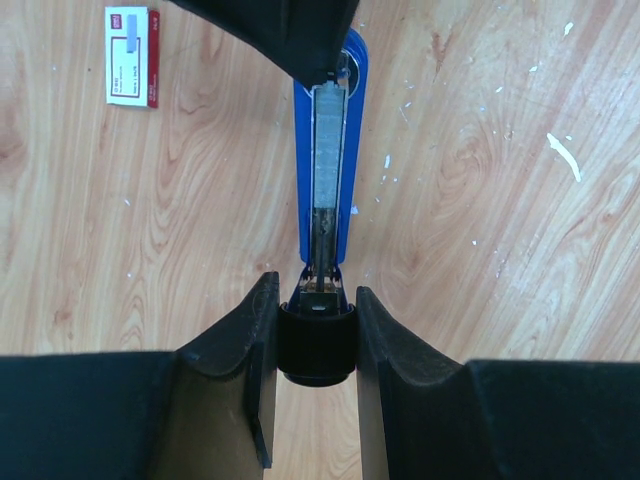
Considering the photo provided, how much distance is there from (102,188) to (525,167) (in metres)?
0.328

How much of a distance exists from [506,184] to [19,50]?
404mm

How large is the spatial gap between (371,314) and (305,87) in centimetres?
11.5

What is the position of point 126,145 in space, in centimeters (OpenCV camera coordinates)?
(-16.3, -8.0, 31.7)

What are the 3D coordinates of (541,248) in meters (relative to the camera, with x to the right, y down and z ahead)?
(0.137, 0.003, 0.247)

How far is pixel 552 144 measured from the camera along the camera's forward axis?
9.21 inches

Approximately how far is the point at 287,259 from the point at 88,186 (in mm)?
192

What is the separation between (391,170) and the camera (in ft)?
0.864

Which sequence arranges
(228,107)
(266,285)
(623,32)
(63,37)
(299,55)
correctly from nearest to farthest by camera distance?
(266,285), (299,55), (623,32), (228,107), (63,37)

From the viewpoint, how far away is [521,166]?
0.790ft

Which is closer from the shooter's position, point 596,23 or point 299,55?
point 299,55

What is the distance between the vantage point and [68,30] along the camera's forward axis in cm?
31.1

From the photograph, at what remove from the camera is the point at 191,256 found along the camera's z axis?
0.321 m

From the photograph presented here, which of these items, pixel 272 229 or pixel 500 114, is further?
pixel 272 229

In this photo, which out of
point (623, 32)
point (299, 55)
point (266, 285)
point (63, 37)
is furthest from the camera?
point (63, 37)

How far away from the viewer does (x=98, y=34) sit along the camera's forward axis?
0.999ft

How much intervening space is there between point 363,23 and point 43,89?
27.7 cm

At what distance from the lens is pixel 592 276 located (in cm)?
24.2

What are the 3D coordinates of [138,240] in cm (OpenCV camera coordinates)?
(-16.1, -0.3, 33.3)

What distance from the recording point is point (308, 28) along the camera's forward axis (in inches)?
5.77

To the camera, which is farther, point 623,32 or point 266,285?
point 623,32

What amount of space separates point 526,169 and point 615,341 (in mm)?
124

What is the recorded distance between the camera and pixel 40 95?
33.1 cm
